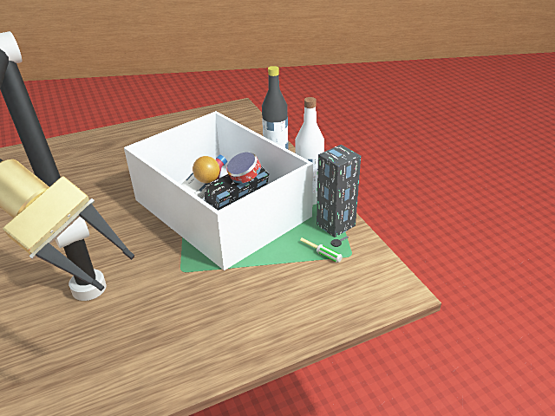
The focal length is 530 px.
Quick one: how much further out is the spot at <241, 120> than the box near <337, 190>? Roughly is fine. Write numbers in words.
=> Sixty-one centimetres.
What's the camera's distance to the can near <244, 167>? Roughly is fine. Write numbers in words.
=> One hundred thirty-six centimetres.
how about the bottle near <275, 111>, is it farther than 310 centimetres from the camera
(yes/no)
=> No.
Tell me how far into the scene the screwdriver near <325, 251> sits, measured from the camera. Roughly is fine. Write numbers in words.
=> One hundred twenty-nine centimetres.
